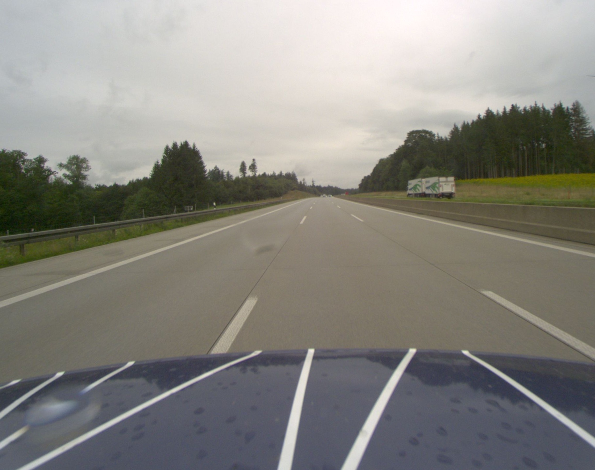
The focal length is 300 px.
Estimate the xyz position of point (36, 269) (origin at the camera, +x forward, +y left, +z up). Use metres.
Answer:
(8.37, 6.82, -0.84)

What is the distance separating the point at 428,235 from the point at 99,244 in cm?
1226

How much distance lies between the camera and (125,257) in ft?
31.4

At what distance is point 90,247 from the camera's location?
36.8 feet

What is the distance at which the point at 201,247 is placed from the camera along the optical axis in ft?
35.0

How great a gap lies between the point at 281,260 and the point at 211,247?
151 inches

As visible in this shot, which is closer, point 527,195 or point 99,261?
point 99,261

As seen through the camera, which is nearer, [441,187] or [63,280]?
[63,280]

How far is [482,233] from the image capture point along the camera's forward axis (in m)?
11.0

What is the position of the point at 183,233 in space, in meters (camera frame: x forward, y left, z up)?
(15.38, 5.64, 0.16)

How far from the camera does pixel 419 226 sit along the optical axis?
45.3 ft

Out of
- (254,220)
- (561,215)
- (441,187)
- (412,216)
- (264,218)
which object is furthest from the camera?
(441,187)

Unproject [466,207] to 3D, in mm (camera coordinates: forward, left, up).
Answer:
(14823, -8619, 1383)

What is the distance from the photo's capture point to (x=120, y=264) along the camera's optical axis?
27.7 feet

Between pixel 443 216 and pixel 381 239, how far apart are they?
9036 mm

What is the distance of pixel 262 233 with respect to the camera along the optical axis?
1398 centimetres

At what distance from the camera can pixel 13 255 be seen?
9.59 m

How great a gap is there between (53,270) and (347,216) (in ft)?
55.2

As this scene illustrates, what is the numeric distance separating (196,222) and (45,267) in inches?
453

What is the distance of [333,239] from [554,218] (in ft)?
23.3

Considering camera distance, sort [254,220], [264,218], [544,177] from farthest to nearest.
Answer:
[544,177]
[264,218]
[254,220]

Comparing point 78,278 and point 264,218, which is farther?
point 264,218

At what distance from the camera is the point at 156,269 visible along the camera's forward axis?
25.2 feet
